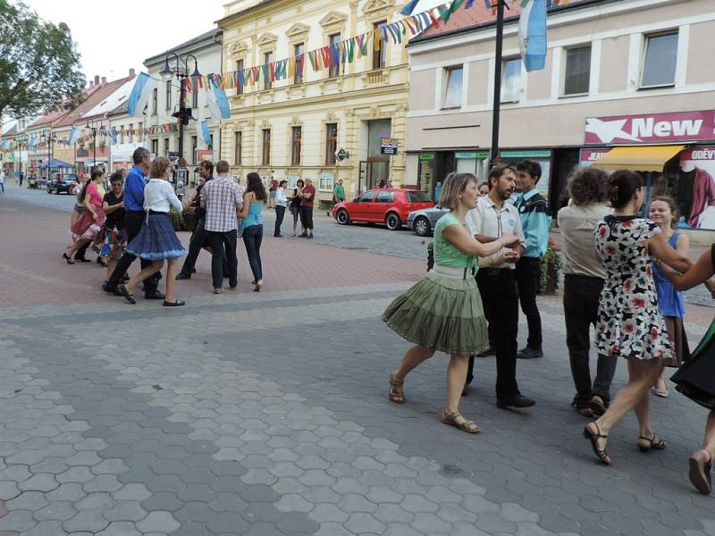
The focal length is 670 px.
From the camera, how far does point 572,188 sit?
4621 mm

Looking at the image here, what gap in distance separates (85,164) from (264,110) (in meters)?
40.1

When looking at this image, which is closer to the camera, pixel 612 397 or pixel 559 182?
pixel 612 397

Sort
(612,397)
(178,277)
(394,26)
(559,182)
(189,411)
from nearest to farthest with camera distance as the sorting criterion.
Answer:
(189,411) < (612,397) < (178,277) < (394,26) < (559,182)

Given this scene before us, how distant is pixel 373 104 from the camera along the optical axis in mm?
30922

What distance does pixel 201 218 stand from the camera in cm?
987

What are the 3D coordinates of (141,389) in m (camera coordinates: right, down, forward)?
(-1.52, 0.86, 4.73)

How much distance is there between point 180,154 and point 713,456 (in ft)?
69.0

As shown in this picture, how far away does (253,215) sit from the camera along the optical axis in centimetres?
945

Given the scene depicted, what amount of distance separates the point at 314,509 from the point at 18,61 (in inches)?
1250

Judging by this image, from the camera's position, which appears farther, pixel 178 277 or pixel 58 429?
pixel 178 277

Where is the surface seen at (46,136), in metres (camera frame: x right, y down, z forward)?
(-36.24, -15.34, 78.00)

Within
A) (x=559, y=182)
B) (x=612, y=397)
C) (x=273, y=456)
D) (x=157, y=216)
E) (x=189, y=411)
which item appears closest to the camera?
(x=273, y=456)

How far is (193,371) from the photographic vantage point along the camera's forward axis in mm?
5273

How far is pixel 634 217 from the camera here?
12.6 feet

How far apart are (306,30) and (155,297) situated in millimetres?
29047

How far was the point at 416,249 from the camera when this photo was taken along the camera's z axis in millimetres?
16625

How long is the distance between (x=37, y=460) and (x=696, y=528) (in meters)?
3.29

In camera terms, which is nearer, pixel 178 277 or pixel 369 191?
pixel 178 277

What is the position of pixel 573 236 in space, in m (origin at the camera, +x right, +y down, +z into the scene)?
(1.50, -0.22, 4.67)

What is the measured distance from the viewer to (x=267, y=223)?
961 inches

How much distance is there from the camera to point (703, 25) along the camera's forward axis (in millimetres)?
18906

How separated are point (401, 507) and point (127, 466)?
1.43m
